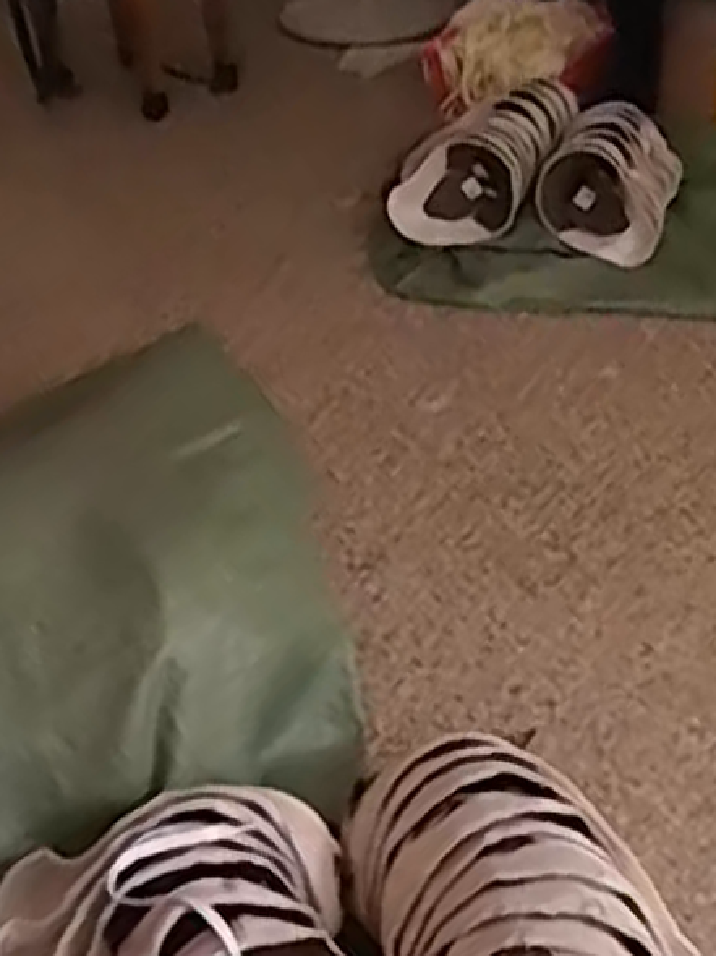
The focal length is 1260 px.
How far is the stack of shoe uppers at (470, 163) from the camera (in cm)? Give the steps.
Opposite edges: (554, 77), (417, 244)
Actual span ≈ 32.4 cm
Span in pixels = √((554 - 417)² + (244 - 77)²) = 216 px
Depth = focal length · actual span / span in pixels = 1260 · 32.4 / 216 = 189.0 cm
